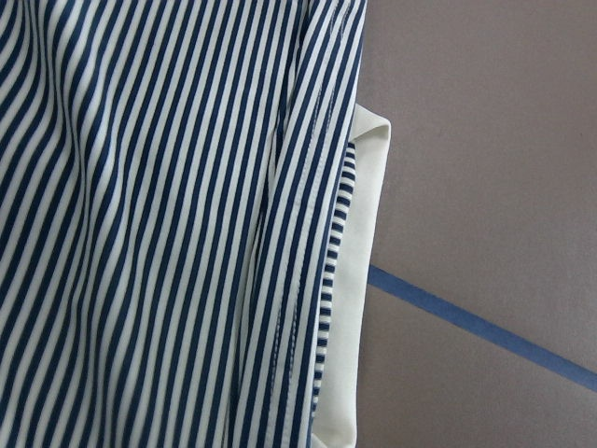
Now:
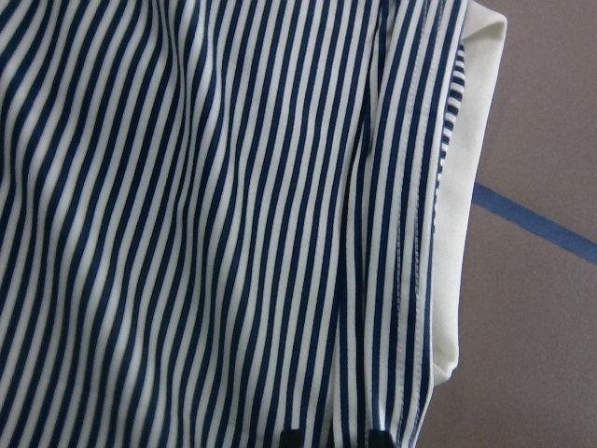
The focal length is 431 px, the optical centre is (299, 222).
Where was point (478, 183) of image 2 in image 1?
[373, 265]
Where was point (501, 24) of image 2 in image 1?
[386, 127]
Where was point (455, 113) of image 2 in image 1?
[347, 204]
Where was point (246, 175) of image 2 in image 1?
[145, 266]
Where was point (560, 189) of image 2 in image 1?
[447, 268]
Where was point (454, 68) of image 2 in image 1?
[345, 165]
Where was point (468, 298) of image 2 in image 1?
[368, 377]
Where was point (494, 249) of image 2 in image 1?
[391, 328]
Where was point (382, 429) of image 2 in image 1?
out of view
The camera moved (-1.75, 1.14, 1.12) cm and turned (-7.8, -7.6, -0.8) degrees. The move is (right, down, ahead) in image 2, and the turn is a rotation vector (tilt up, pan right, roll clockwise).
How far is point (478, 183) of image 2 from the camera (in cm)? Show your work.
Match in image 1: (373, 265)
Lens distortion: small
With the camera's turn undone = (373, 265) rotated by (7.8, 7.6, 0.8) degrees = (433, 208)
Disparity in x = 433 − 478 = -45 px
Pixels from centre = 433 − 299 = 134 px
Depth = (focal length × move right − pixels from centre × move ahead) / disparity = (431 × (-1.75) − 134 × 1.12) / (-45) = (-754.25 − 150.08) / (-45) = -904.33 / (-45) = 20.1 cm
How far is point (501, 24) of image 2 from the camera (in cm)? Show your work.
Match in image 1: (386, 127)
Lens distortion: small
With the camera's turn undone = (386, 127) rotated by (7.8, 7.6, 0.8) degrees = (455, 60)
Disparity in x = 455 − 501 = -46 px
Pixels from centre = 455 − 299 = 156 px
Depth = (focal length × move right − pixels from centre × move ahead) / disparity = (431 × (-1.75) − 156 × 1.12) / (-46) = (-754.25 − 174.72) / (-46) = -928.97 / (-46) = 20.2 cm
